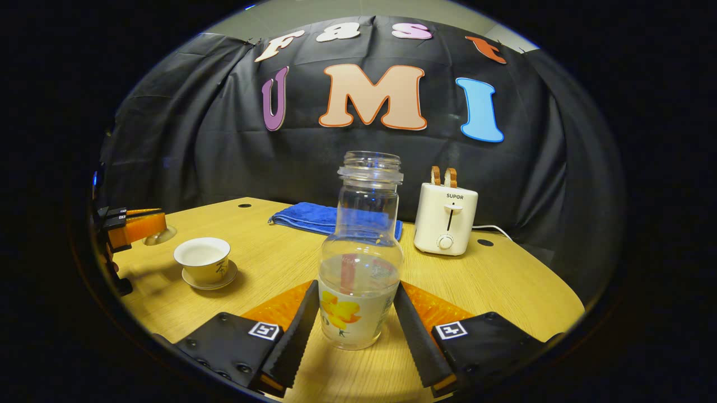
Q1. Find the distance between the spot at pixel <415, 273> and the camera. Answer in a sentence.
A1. The depth is 26.8 cm.

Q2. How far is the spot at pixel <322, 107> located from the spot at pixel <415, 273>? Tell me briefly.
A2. Best guess: 60.8 cm.

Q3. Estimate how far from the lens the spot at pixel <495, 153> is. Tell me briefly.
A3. 41.9 cm from the camera.

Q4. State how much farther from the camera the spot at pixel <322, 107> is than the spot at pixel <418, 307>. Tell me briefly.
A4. 42.1 cm behind.

